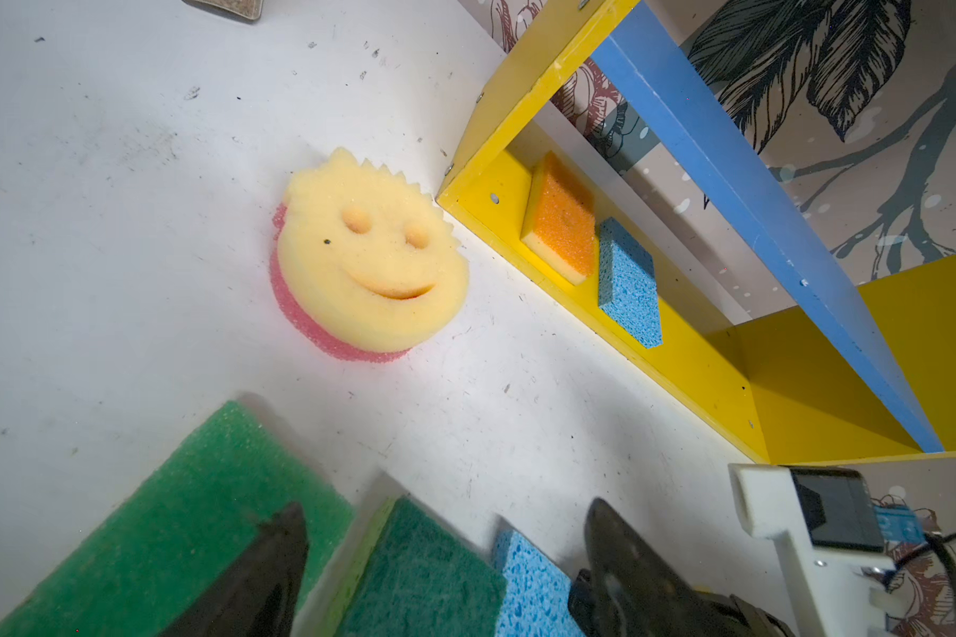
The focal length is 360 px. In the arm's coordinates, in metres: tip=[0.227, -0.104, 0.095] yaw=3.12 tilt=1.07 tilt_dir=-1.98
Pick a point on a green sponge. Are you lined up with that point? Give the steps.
Green sponge: pixel (154, 556)
Going straight down, the gripper lands at: (341, 516)
Gap right in the picture ~ -0.059 m
Gap up in the picture ~ -0.009 m
Picture right, in the arm's axes = (cos(yaw), sin(yaw)) = (cos(3.12), sin(3.12)) = (-1.000, 0.022)
Picture up, in the arm's axes = (-sin(yaw), cos(yaw)) = (-0.022, -1.000)
Move = gap right * picture right + gap up * picture up = -0.059 * (-1.000, 0.022) + (-0.009) * (-0.022, -1.000) = (0.059, 0.008) m
Goal = tip + move = (0.227, -0.104) + (0.059, 0.008) = (0.286, -0.096) m
Length of the move = sqrt(0.059**2 + 0.008**2) = 0.060 m
Lined up (within 0.02 m)? 0.060 >= 0.02, so no
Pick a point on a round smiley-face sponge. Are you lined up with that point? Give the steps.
Round smiley-face sponge: pixel (369, 264)
Going straight down, the gripper lands at: (341, 516)
Gap right in the picture ~ -0.005 m (measured parallel to the ground, though from here the point appears right of the landing spot)
Gap up in the picture ~ 0.103 m
Picture right, in the arm's axes = (cos(yaw), sin(yaw)) = (cos(3.12), sin(3.12)) = (-1.000, 0.022)
Picture up, in the arm's axes = (-sin(yaw), cos(yaw)) = (-0.022, -1.000)
Move = gap right * picture right + gap up * picture up = -0.005 * (-1.000, 0.022) + 0.103 * (-0.022, -1.000) = (0.003, -0.103) m
Goal = tip + move = (0.227, -0.104) + (0.003, -0.103) = (0.230, -0.207) m
Length of the move = sqrt(0.003**2 + (-0.103)**2) = 0.103 m
Lined up (within 0.02 m)? 0.103 >= 0.02, so no
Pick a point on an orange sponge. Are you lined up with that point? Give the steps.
Orange sponge: pixel (557, 233)
Going straight down, the gripper lands at: (341, 516)
Gap right in the picture ~ 0.158 m
Gap up in the picture ~ 0.195 m
Picture right, in the arm's axes = (cos(yaw), sin(yaw)) = (cos(3.12), sin(3.12)) = (-1.000, 0.022)
Picture up, in the arm's axes = (-sin(yaw), cos(yaw)) = (-0.022, -1.000)
Move = gap right * picture right + gap up * picture up = 0.158 * (-1.000, 0.022) + 0.195 * (-0.022, -1.000) = (-0.162, -0.192) m
Goal = tip + move = (0.227, -0.104) + (-0.162, -0.192) = (0.065, -0.296) m
Length of the move = sqrt((-0.162)**2 + (-0.192)**2) = 0.251 m
Lined up (within 0.02 m)? 0.251 >= 0.02, so no
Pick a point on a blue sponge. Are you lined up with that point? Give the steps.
Blue sponge: pixel (628, 295)
Going straight down, the gripper lands at: (341, 516)
Gap right in the picture ~ 0.260 m
Gap up in the picture ~ 0.174 m
Picture right, in the arm's axes = (cos(yaw), sin(yaw)) = (cos(3.12), sin(3.12)) = (-1.000, 0.022)
Picture up, in the arm's axes = (-sin(yaw), cos(yaw)) = (-0.022, -1.000)
Move = gap right * picture right + gap up * picture up = 0.260 * (-1.000, 0.022) + 0.174 * (-0.022, -1.000) = (-0.264, -0.168) m
Goal = tip + move = (0.227, -0.104) + (-0.264, -0.168) = (-0.037, -0.272) m
Length of the move = sqrt((-0.264)**2 + (-0.168)**2) = 0.313 m
Lined up (within 0.02 m)? 0.313 >= 0.02, so no
